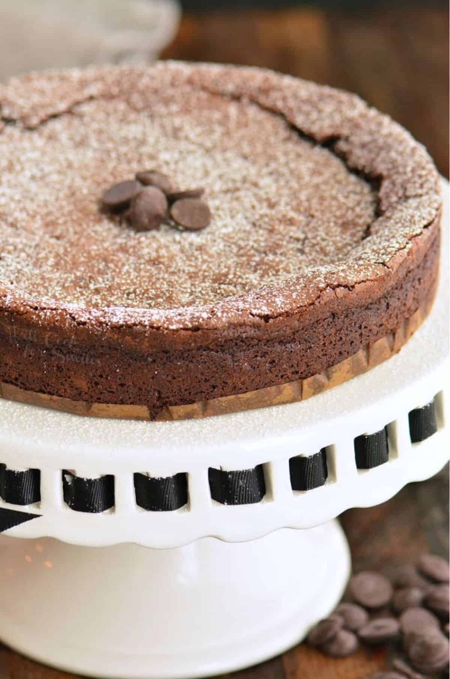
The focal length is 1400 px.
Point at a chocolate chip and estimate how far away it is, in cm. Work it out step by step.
Location: (147, 209)
Endpoints: (136, 230), (159, 189)
Span in the image = sqrt((159 - 136)^2 + (230 - 189)^2) = 47 px
Actual span: about 1.8 cm
Depth = focal length * actual span / span in the image = 1400 * 1.8 / 47 = 53.6 cm
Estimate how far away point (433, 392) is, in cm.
49.9
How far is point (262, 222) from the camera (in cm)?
54.3
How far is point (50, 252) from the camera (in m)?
0.523
